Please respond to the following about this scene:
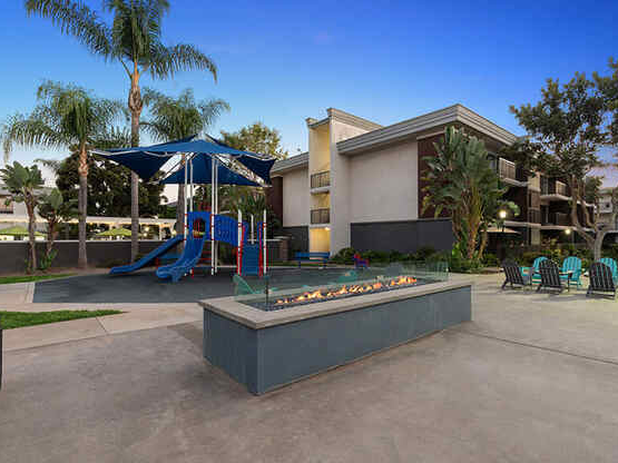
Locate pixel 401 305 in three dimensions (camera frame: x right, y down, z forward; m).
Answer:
(1.55, 1.23, 5.37)

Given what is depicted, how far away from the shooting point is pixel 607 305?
820 centimetres

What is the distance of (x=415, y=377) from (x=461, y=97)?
58.5 ft

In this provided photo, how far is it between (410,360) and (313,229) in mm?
21497

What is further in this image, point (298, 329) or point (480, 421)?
point (298, 329)

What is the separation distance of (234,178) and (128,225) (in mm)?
17115

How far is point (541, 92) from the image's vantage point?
680 inches

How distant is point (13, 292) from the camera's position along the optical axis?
10.7 metres

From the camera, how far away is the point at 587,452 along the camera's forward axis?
2.54 metres

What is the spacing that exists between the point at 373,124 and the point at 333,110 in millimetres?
4222

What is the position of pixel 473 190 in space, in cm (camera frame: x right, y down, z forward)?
(802, -197, 1555)

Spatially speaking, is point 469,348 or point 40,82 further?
point 40,82

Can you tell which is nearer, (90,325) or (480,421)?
(480,421)

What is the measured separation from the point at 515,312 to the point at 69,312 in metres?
10.5

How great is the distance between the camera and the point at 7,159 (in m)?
15.9

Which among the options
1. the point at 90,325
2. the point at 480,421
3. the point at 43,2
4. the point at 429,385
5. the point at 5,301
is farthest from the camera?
the point at 43,2

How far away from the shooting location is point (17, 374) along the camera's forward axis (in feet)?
14.0

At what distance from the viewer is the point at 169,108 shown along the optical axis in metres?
18.7

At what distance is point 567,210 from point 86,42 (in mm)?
38399

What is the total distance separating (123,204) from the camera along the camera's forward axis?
34192mm

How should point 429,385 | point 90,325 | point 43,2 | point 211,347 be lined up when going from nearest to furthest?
point 429,385 < point 211,347 < point 90,325 < point 43,2

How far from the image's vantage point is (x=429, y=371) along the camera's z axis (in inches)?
168

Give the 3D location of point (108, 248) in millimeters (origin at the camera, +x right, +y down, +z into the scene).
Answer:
(-12247, 1055, 20192)
